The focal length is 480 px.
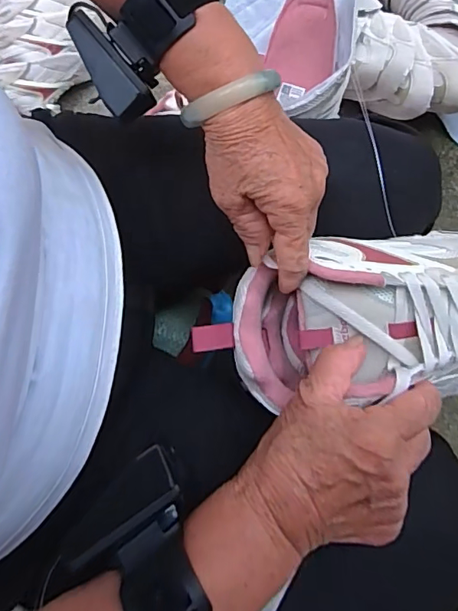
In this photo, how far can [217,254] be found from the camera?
0.402 m

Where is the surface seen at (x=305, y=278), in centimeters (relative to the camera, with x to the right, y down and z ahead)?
(5.0, -2.5, 32.3)

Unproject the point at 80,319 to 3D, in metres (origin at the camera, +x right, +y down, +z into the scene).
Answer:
(-0.092, 0.000, 0.310)

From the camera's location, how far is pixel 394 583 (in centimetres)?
36.8

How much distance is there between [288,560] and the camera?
293 mm

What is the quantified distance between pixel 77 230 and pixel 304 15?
307mm

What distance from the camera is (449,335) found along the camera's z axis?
12.71 inches

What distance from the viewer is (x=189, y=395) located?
406 mm

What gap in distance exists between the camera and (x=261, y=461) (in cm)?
30.0

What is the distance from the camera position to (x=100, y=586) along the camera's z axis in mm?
293

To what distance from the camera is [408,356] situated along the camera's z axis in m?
0.323

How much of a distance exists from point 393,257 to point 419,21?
62.2 centimetres

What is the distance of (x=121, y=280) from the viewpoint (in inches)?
13.20

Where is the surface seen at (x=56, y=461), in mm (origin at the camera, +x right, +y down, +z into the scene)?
(-103, 81, 324)

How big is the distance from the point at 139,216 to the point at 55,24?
59.5 centimetres

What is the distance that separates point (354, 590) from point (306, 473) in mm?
126
